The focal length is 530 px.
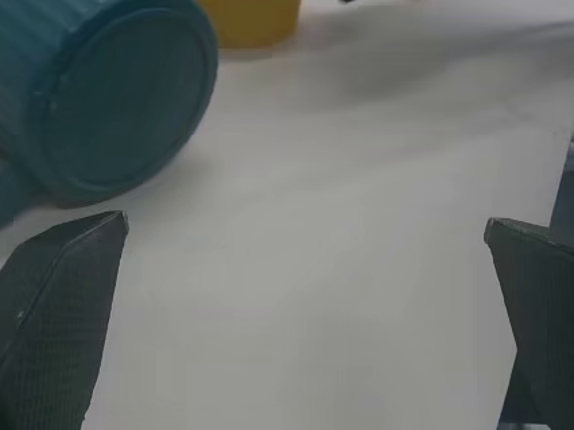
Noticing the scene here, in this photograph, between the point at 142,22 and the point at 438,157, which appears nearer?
the point at 142,22

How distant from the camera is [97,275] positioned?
0.09 m

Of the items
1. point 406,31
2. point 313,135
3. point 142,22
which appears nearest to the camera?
point 142,22

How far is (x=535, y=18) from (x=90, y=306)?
1.157 feet

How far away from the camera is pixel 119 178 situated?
179 mm

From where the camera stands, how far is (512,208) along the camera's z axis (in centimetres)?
20.9

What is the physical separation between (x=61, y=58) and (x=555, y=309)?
13.1 cm

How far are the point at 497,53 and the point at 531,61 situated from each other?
0.02 meters

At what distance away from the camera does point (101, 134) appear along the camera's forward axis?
0.535 ft

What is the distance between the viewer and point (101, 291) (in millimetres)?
86

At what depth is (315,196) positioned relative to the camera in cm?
19.5

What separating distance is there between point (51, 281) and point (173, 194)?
4.70 inches

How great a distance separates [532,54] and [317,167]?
180 mm

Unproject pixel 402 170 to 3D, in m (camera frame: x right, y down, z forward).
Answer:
(0.046, -0.018, 0.214)

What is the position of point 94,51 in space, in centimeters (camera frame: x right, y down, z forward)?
(-5.4, -4.6, 14.6)

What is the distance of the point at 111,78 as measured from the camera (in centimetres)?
15.5

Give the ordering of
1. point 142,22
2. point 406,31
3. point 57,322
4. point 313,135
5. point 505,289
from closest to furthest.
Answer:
1. point 57,322
2. point 505,289
3. point 142,22
4. point 313,135
5. point 406,31

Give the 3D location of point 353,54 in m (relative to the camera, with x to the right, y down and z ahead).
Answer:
(0.034, -0.083, 0.274)

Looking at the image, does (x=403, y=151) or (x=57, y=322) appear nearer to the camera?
(x=57, y=322)

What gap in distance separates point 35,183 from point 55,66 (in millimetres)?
43

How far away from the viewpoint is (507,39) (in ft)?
1.03

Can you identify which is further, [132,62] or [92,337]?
[132,62]

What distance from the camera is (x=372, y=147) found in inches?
8.74
